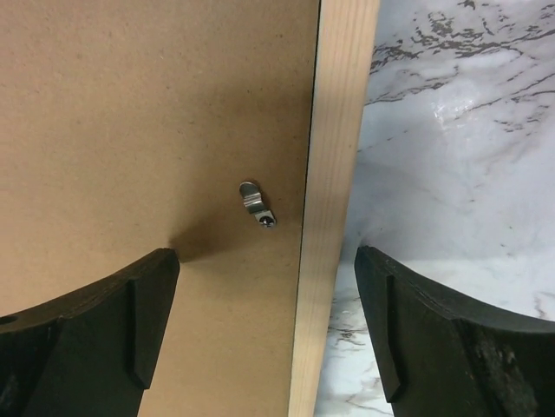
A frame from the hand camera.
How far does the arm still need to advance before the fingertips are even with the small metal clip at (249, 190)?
0.01 m forward.
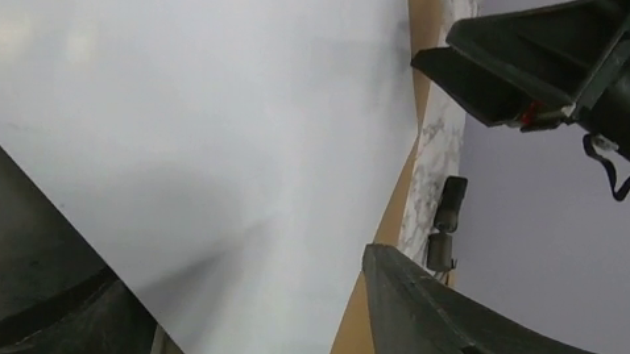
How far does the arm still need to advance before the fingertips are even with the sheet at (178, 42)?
0.06 m forward.
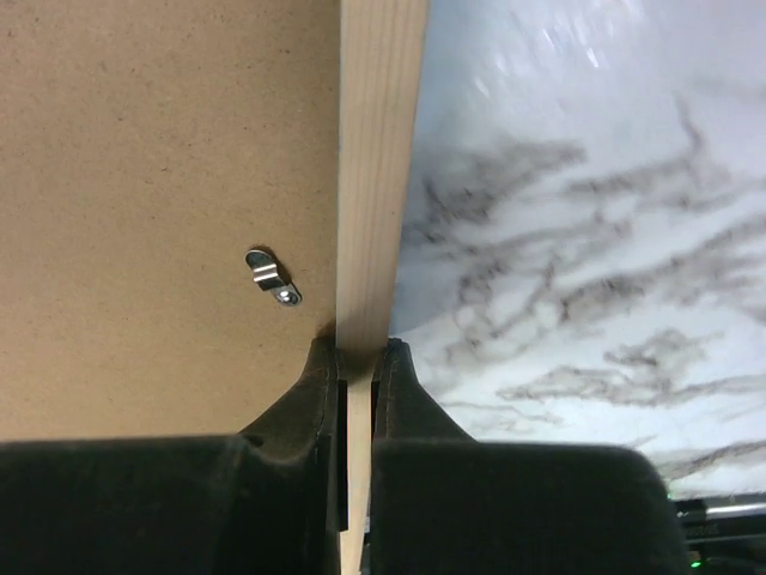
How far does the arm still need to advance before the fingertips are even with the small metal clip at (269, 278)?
0.01 m forward.
